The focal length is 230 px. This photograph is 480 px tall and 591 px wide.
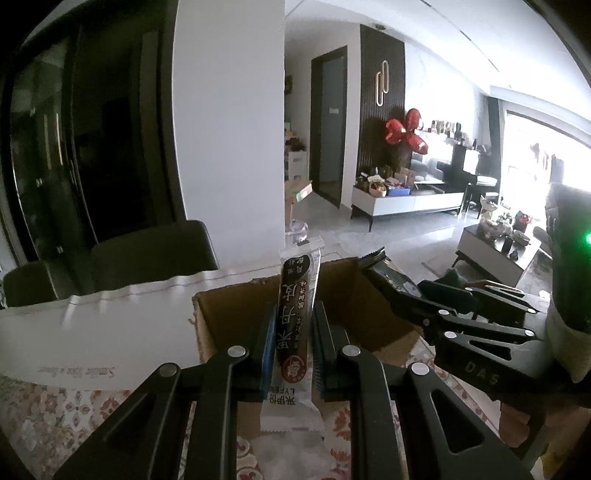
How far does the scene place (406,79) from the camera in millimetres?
1873

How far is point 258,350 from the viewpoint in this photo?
7.9 cm

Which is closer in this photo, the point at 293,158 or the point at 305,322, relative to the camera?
the point at 305,322

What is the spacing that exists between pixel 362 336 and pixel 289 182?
6.298ft

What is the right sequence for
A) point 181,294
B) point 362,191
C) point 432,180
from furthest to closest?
point 432,180
point 362,191
point 181,294

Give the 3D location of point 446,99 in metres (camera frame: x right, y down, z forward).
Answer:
(2.203, -2.183, 2.159)

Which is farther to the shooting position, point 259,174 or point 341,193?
point 341,193

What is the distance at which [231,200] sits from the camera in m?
1.24

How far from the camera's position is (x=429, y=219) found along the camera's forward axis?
2.72 m

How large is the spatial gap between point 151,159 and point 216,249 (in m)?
0.70

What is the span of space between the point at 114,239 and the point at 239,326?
0.46 meters

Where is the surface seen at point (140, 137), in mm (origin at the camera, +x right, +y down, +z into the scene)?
(-907, -675, 1002)

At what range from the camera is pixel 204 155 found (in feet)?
3.44

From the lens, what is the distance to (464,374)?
70mm

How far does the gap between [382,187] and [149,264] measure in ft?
6.95

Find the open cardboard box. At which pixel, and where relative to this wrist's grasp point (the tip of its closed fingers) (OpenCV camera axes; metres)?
(222,321), offset (-0.092, 0.057, 0.146)

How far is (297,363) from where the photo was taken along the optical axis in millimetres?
96

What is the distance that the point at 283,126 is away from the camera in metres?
1.13

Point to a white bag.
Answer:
(92,332)
